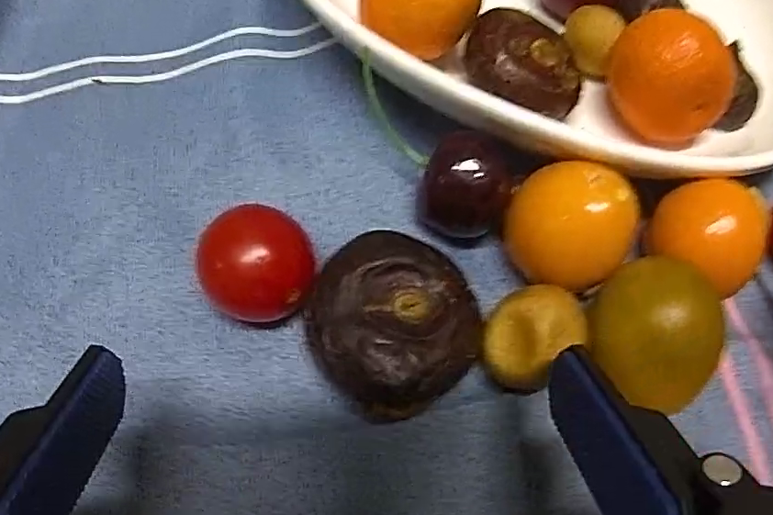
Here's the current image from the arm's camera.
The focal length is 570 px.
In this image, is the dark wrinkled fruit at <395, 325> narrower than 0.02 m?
no
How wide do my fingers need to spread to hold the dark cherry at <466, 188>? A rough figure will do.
0.02 m
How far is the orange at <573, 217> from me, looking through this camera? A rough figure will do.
0.13 m
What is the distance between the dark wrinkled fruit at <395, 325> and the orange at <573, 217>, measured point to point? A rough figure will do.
0.05 m
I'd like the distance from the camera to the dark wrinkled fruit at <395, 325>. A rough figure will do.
0.12 m
